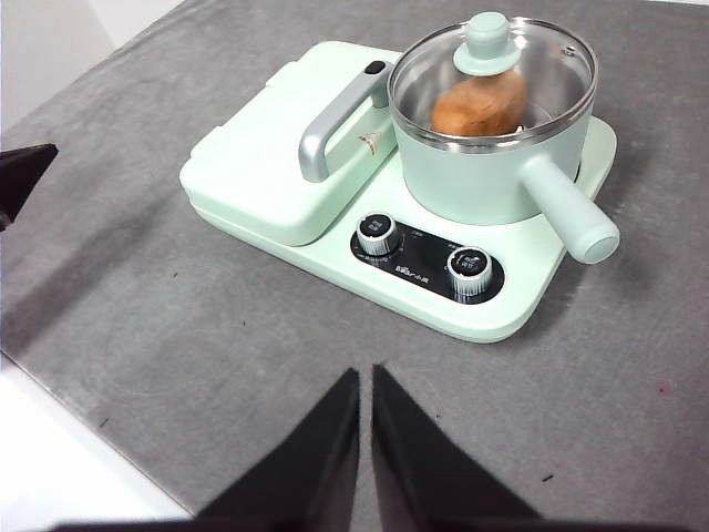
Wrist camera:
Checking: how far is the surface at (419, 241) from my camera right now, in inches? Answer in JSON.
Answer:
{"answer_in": 16.5}
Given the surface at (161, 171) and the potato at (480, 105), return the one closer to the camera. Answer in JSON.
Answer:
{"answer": "potato at (480, 105)"}
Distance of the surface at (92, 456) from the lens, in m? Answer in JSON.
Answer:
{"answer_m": 0.420}
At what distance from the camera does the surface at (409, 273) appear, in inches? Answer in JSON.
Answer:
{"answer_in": 15.8}
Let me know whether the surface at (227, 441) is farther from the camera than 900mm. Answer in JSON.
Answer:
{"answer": false}
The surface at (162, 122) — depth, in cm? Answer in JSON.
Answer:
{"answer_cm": 70.5}
